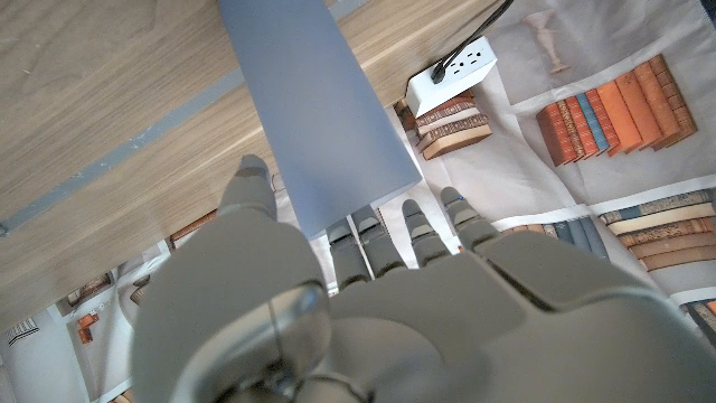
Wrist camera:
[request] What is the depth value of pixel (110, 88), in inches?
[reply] Around 7.5 inches.
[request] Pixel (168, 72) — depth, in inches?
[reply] Its depth is about 8.0 inches.
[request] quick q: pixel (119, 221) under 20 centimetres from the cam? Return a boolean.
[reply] False
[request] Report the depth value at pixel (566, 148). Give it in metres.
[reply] Depth: 0.431 metres.
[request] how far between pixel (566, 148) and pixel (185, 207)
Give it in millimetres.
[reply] My estimate is 680 millimetres.
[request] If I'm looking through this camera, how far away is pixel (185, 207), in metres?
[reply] It's about 0.450 metres away.
